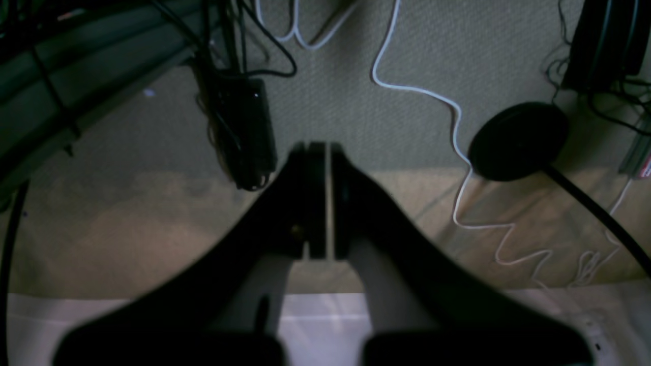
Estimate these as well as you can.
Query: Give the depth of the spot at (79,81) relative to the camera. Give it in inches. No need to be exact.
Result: 8 in
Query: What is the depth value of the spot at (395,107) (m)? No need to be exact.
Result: 0.58 m
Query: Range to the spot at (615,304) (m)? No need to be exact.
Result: 0.96 m
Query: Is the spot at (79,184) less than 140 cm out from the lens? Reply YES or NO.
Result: YES
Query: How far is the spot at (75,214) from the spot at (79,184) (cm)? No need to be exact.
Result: 11 cm
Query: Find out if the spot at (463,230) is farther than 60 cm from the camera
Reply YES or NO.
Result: YES
